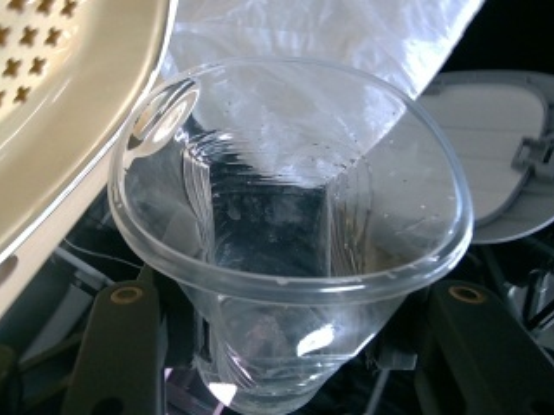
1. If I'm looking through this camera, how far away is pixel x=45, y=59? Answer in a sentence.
Measured from the camera, pixel x=45, y=59 is 0.127 metres away.
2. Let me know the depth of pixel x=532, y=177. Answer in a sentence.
The camera sees pixel x=532, y=177 at a depth of 0.312 metres.
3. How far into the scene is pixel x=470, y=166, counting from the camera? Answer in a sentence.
Relative to the camera, pixel x=470, y=166 sits at a depth of 0.361 metres.
